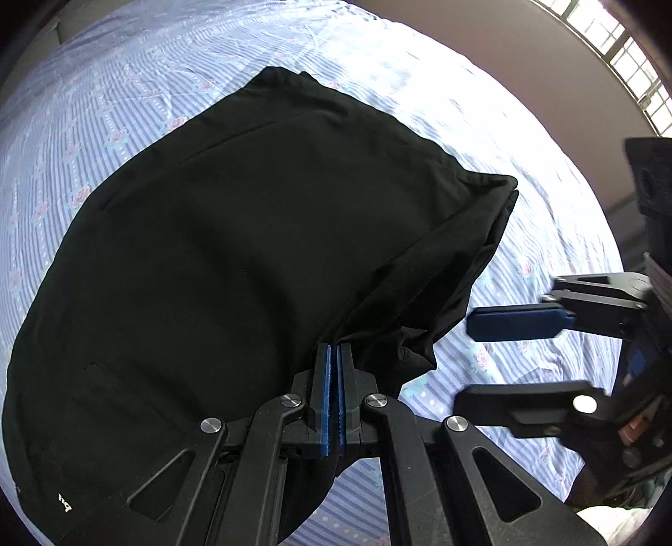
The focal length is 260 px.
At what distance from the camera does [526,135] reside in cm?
30.0

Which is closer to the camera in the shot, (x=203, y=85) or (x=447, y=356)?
(x=447, y=356)

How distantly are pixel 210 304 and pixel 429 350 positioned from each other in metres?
0.135

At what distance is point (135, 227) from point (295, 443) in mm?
164

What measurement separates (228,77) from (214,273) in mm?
226

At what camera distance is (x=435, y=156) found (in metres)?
0.206

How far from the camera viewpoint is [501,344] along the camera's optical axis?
0.172m

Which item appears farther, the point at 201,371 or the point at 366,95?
the point at 366,95

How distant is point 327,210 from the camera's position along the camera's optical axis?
16.5 cm

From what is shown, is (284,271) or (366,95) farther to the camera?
(366,95)

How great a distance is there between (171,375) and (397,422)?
12.3 cm

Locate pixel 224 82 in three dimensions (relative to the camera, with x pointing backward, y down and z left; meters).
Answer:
(-0.190, -0.211, 0.113)

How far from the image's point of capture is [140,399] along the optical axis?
112 mm

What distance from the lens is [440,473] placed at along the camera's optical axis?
56mm

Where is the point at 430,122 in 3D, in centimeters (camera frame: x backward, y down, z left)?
(-22.6, -17.8, -10.6)

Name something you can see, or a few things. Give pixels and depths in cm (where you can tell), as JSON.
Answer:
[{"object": "black pants", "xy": [235, 251], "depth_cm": 14.4}, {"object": "blue striped floral sheet", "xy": [125, 109]}, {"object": "barred window", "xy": [621, 45]}]

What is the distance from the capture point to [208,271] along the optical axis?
0.458 ft

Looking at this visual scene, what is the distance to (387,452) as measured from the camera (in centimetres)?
5.8
